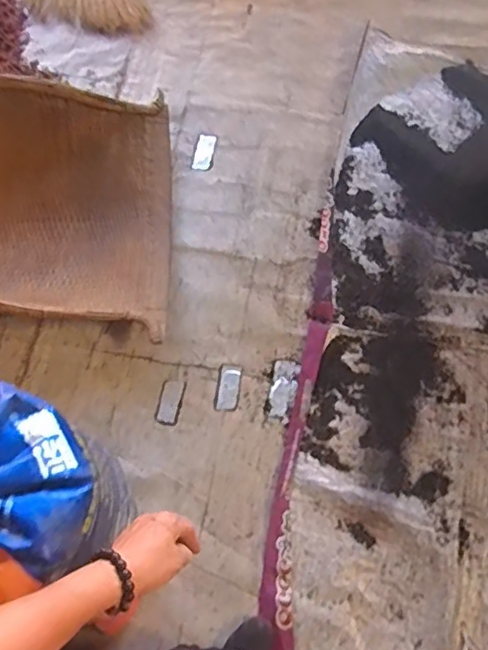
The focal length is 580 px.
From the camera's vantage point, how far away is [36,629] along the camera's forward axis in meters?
0.451

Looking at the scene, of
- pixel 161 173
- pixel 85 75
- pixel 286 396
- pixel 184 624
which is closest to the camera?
pixel 184 624

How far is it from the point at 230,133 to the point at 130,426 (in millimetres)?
842

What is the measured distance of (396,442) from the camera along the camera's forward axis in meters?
1.322

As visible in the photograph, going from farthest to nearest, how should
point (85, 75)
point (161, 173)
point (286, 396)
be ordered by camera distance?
point (85, 75), point (161, 173), point (286, 396)

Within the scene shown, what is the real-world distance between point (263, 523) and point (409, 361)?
20.32 inches

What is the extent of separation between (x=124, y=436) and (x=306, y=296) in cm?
55.7

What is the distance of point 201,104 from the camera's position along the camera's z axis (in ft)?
5.358

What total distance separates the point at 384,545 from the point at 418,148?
3.430 feet

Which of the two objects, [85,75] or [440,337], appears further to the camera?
[85,75]

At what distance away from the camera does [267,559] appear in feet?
3.996

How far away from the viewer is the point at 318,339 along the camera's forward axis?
4.631 feet

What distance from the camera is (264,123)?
1.633 meters

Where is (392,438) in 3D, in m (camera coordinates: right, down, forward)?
(0.347, 0.265, 1.326)

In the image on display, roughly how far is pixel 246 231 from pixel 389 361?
502mm

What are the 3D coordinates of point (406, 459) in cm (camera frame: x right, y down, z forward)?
(37.3, 30.9, 130.2)

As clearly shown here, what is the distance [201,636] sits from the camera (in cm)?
118.7

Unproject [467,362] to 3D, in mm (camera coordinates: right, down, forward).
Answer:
(539, 91, 1366)

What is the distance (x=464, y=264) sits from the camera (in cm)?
146.3

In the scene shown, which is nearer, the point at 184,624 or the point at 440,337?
the point at 184,624

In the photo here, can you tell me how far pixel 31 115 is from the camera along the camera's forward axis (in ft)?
4.939

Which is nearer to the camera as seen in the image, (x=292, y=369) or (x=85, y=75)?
(x=292, y=369)

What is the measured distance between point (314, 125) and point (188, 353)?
73.3 cm
